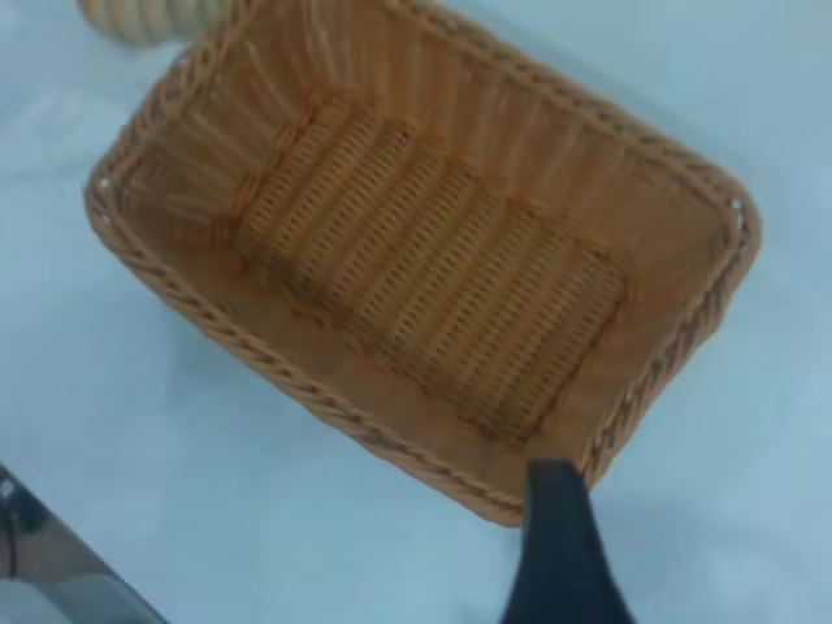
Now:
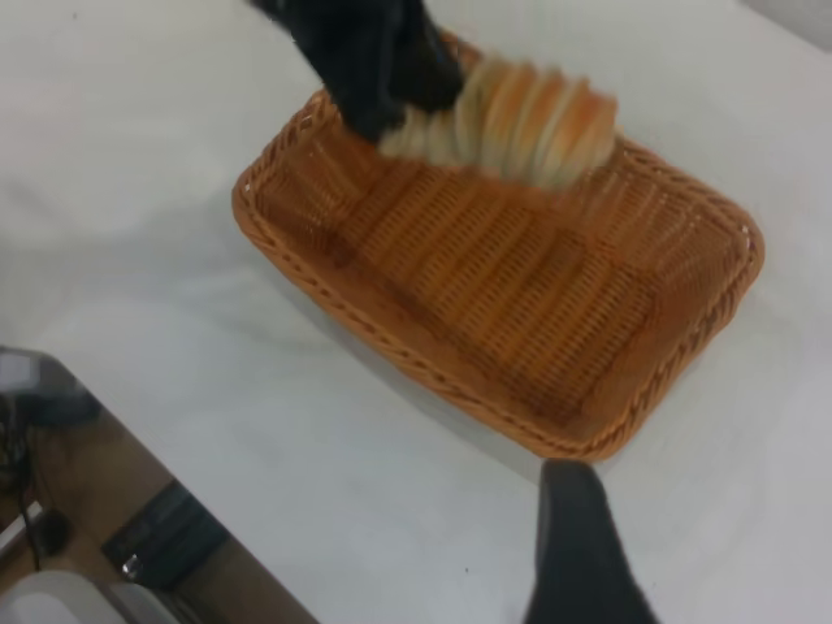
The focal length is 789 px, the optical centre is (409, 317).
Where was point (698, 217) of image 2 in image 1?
[676, 189]
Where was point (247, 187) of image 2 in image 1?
[104, 183]
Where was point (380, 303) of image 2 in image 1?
[293, 308]
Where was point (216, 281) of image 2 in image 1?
[101, 286]
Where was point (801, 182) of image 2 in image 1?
[807, 120]
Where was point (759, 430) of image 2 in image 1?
[758, 439]
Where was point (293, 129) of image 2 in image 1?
[156, 101]
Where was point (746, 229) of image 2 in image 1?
[737, 204]
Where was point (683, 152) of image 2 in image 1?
[661, 90]
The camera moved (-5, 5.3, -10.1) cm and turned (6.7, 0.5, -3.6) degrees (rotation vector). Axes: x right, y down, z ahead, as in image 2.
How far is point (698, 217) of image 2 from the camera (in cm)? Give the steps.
Same point in image 1: (676, 189)
Lens distortion: small
With the camera's turn undone = (676, 189) rotated by (-6.7, -0.5, 3.6) degrees = (670, 299)
Shift in y = 299 − 217 = 82 px
Pixels from centre = 299 − 317 = -18 px
Depth = (focal length × move down − pixels from centre × move ahead) / shift = (789 × 5.3 − (-18) × (-10.1)) / 82 = (4181.7 − 181.8) / 82 = 3999.9 / 82 = 48.8 cm
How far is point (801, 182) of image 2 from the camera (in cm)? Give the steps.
Same point in image 1: (807, 120)
Lens distortion: small
With the camera's turn undone = (807, 120) rotated by (-6.7, -0.5, 3.6) degrees = (799, 241)
Shift in y = 241 − 182 = 59 px
Pixels from centre = 241 − 317 = -76 px
Depth = (focal length × move down − pixels from centre × move ahead) / shift = (789 × 5.3 − (-76) × (-10.1)) / 59 = (4181.7 − 767.6) / 59 = 3414.1 / 59 = 57.9 cm
